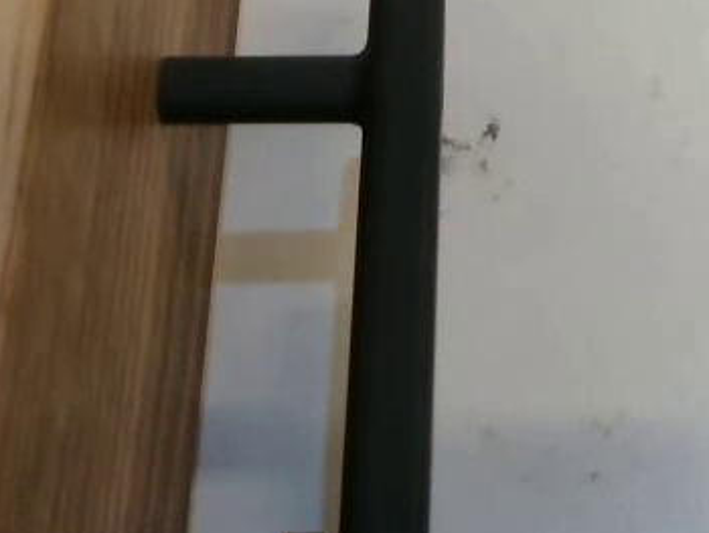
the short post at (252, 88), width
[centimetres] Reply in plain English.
Approximately 1.2 centimeters.
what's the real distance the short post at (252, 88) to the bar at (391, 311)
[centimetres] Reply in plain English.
Estimated: 5.9 centimeters.
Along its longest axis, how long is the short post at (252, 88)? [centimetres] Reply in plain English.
Around 3.9 centimeters, longest side.
